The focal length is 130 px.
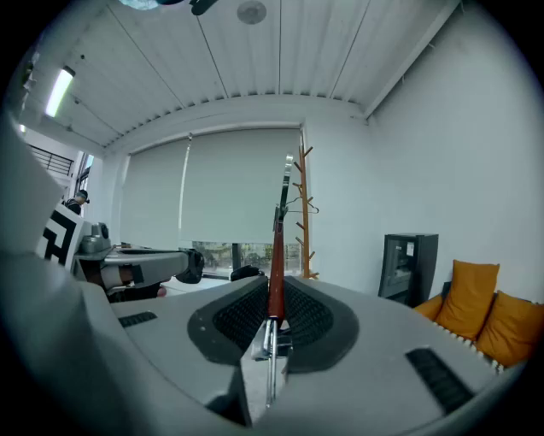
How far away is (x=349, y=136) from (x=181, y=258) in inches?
79.80

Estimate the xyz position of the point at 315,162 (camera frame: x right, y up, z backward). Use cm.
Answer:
(51.1, 65.7, -140.0)

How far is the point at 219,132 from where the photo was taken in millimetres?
1723

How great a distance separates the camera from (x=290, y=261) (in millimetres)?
1864

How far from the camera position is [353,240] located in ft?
4.439

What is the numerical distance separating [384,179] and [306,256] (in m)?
1.465

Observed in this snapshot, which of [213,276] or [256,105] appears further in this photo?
[213,276]

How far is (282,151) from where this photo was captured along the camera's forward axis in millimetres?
1645

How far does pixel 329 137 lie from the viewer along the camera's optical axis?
139.8cm

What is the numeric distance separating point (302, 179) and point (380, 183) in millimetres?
1288

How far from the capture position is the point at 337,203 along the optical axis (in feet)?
4.501

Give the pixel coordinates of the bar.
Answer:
(276, 256)

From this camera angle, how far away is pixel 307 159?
1468mm

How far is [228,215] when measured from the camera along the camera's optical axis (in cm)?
169.7

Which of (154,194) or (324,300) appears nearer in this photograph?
(324,300)

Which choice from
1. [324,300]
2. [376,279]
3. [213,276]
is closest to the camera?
[324,300]

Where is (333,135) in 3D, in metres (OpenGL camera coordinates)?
(0.789, 1.058, -1.395)

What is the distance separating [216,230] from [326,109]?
7.406ft
